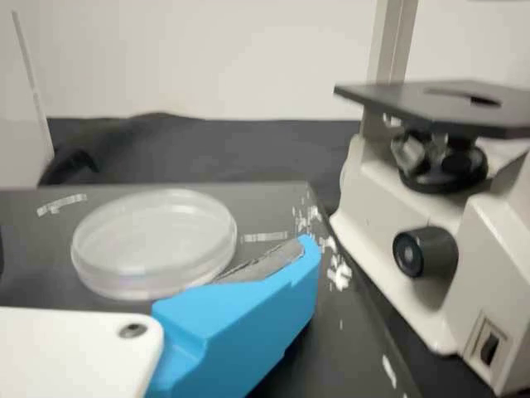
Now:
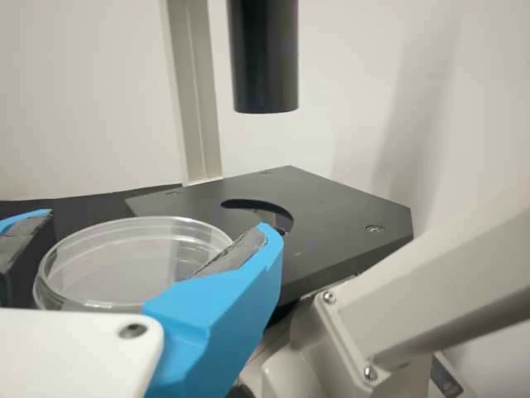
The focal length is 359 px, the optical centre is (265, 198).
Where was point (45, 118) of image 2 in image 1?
[216, 43]
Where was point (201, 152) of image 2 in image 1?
[392, 58]
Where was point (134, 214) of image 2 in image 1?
[349, 91]
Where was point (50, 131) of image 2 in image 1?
[218, 56]
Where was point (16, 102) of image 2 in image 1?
[196, 27]
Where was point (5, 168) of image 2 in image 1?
[178, 86]
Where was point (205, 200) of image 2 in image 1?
[406, 89]
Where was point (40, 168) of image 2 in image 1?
[204, 89]
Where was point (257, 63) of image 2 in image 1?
out of view
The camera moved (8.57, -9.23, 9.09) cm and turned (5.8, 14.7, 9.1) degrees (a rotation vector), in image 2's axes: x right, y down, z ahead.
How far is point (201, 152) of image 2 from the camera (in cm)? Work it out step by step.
Same point in image 1: (392, 58)
Lens distortion: small
With the camera's turn undone = (392, 58) rotated by (-5.8, -14.7, -9.1) degrees = (274, 94)
Parallax in x = 274 − 201 = 73 px
Pixels from centre = 274 − 265 = 9 px
Depth = (focal length × move right − pixels from centre × move ahead) / parallax = (359 × 8.57 − 9 × 9.09) / 73 = (3076.63 − 81.81) / 73 = 2994.82 / 73 = 41.0 cm
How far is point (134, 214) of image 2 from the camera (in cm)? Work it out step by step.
Same point in image 1: (349, 91)
Lens distortion: small
With the camera's turn undone = (349, 91) rotated by (-5.8, -14.7, -9.1) degrees = (241, 127)
Parallax in x = 241 − 134 = 107 px
Pixels from centre = 241 − 265 = -24 px
Depth = (focal length × move right − pixels from centre × move ahead) / parallax = (359 × 8.57 − (-24) × 9.09) / 107 = (3076.63 − (-218.16)) / 107 = 3294.79 / 107 = 30.8 cm
